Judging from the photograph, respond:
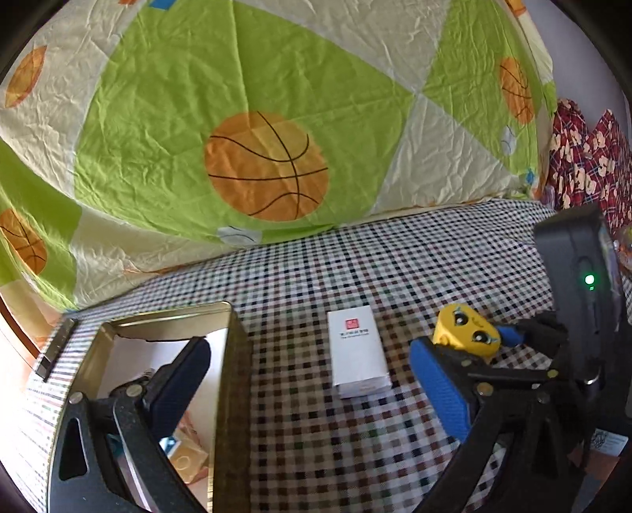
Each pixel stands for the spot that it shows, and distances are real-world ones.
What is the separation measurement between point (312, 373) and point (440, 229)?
290 millimetres

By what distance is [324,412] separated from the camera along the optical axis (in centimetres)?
16.1

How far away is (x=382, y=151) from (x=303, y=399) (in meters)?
0.317

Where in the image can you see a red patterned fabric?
(584, 158)

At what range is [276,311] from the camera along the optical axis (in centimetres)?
26.3

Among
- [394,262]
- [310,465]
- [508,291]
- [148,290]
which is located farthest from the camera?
[148,290]

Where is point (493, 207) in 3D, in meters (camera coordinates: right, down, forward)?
(0.359, -0.122, 0.357)

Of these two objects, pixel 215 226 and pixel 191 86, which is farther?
pixel 215 226

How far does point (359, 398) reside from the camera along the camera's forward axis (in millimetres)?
165

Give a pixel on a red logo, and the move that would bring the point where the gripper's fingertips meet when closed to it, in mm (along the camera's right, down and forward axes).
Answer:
(351, 323), offset (36, 11, 67)

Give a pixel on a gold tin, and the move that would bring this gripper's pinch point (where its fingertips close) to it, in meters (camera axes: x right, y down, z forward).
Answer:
[233,379], offset (-0.055, 0.046, 0.028)

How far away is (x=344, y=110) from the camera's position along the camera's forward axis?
259 millimetres

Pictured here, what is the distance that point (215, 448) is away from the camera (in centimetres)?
10.1

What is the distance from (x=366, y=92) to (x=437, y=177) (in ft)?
0.595

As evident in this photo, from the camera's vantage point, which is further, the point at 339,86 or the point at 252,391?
the point at 339,86

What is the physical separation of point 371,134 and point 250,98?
16.6 cm

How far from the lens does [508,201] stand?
35.5 centimetres

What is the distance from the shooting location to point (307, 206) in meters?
0.323

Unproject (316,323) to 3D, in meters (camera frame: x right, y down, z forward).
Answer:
(0.007, 0.054, 0.238)

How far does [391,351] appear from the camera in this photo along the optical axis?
19.5cm
